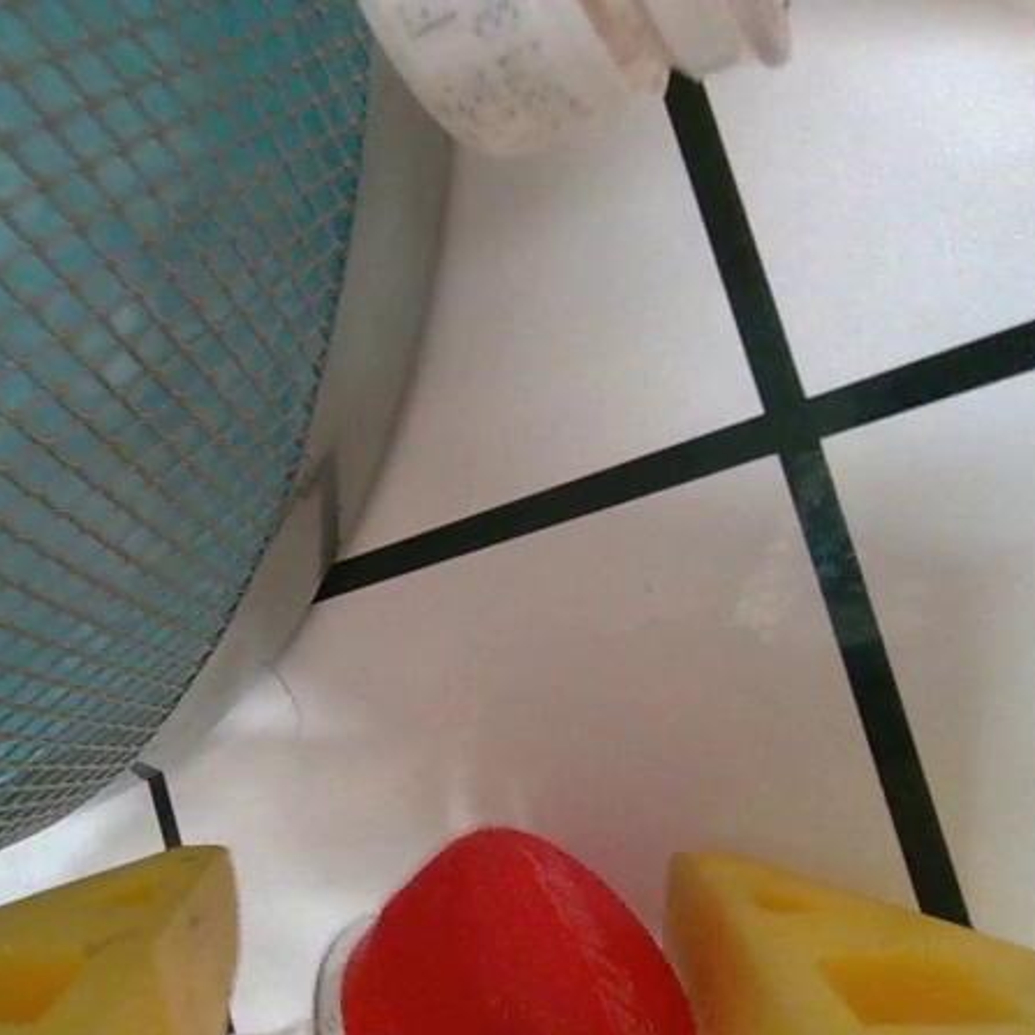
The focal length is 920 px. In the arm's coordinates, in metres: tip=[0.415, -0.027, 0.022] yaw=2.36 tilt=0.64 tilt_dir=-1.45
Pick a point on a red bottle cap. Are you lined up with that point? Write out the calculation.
Red bottle cap: pixel (510, 985)
Going straight down, the gripper lands at: (449, 894)
Gap right in the picture: about 0.012 m
Gap up in the picture: about -0.001 m
Picture right, in the arm's axes = (cos(yaw), sin(yaw)) = (cos(2.36), sin(2.36)) = (-0.710, 0.704)
Picture up, in the arm's axes = (-sin(yaw), cos(yaw)) = (-0.704, -0.710)
Move = gap right * picture right + gap up * picture up = 0.012 * (-0.710, 0.704) + (-0.001) * (-0.704, -0.710) = (-0.008, 0.009) m
Target = tip + move = (0.415, -0.027) + (-0.008, 0.009) = (0.407, -0.018) m
Distance to move = sqrt((-0.008)^2 + 0.009^2) = 0.012 m
Lined up (within 0.02 m)? 0.012 < 0.02, so yes
